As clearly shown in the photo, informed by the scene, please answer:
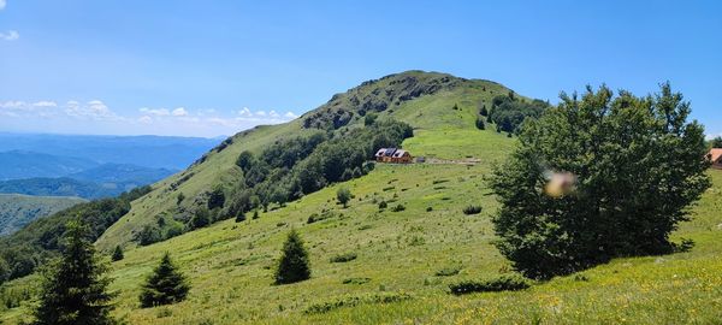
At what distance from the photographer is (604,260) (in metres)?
27.7

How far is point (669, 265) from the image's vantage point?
22.0 metres

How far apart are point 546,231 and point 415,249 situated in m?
22.0

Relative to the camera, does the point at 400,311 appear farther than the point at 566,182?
No

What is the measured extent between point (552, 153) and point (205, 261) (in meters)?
56.9

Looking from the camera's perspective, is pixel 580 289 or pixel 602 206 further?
pixel 602 206

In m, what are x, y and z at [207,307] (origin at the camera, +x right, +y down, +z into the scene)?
(-10.34, 9.77, 33.69)

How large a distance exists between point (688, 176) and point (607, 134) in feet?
18.7

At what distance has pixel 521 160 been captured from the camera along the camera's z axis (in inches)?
1222

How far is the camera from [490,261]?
1484 inches

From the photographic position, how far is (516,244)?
28719 millimetres

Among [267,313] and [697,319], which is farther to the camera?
[267,313]

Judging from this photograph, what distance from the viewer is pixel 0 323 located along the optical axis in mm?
47375

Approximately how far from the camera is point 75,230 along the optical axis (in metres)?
24.1

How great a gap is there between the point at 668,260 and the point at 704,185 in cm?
885

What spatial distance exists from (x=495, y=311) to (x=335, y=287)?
20599mm

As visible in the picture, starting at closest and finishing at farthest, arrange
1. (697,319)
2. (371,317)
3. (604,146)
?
(697,319) → (371,317) → (604,146)

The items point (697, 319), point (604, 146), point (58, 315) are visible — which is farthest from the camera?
point (604, 146)

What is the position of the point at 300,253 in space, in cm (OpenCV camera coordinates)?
(-529, 791, 4350)

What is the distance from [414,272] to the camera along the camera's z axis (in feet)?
123

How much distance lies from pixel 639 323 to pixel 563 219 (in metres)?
17.7

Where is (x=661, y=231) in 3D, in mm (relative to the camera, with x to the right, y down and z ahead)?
(17625, 4062, 29344)

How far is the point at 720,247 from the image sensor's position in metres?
29.3
